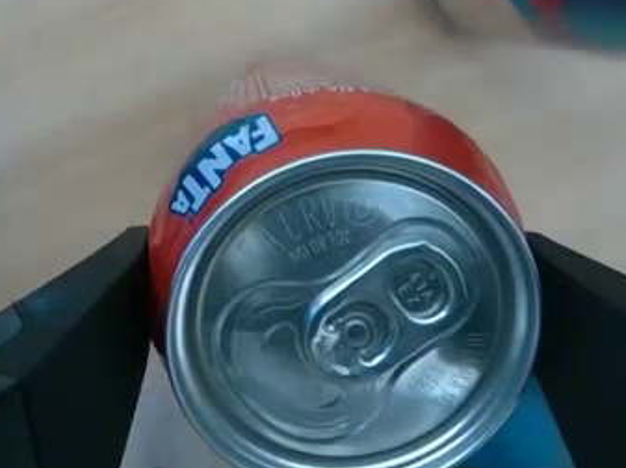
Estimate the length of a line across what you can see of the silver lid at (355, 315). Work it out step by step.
Real size ≈ 5.2 cm
Edge pixels: (169, 315), (537, 315)
Size in the image = 537 − 169 = 368 px
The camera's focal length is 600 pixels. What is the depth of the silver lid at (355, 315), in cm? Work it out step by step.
Distance = focal length × real size ÷ size in the image = 600 × 5.2 ÷ 368 = 8.5 cm
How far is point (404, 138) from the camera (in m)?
0.09
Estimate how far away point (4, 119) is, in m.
0.19
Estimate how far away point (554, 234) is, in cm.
21.9
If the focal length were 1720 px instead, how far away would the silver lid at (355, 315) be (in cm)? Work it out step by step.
Distance = focal length × real size ÷ size in the image = 1720 × 5.2 ÷ 368 = 24.3 cm
